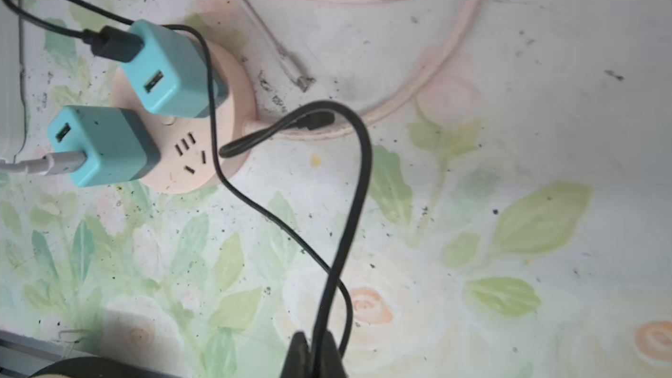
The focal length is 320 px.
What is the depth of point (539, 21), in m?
0.17
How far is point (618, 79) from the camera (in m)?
0.16
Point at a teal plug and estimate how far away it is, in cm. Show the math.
Pixel: (167, 71)
Edge pixels: (165, 28), (165, 115)
Size in pixels = 115 - 28 = 87 px
True size ≈ 4.2 cm
Depth = focal length * true size / size in pixels = 320 * 4.2 / 87 = 15.4 cm
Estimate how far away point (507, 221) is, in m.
0.18
